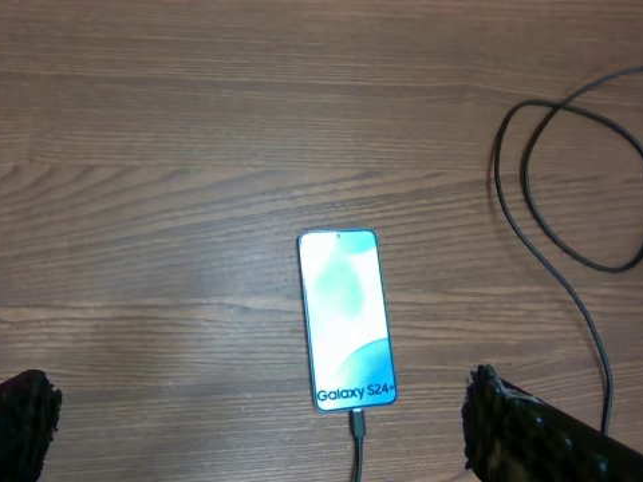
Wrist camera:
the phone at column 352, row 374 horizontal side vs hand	right
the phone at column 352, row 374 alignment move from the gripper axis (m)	0.076 right / 0.199 down
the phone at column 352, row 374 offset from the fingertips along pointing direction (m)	0.220
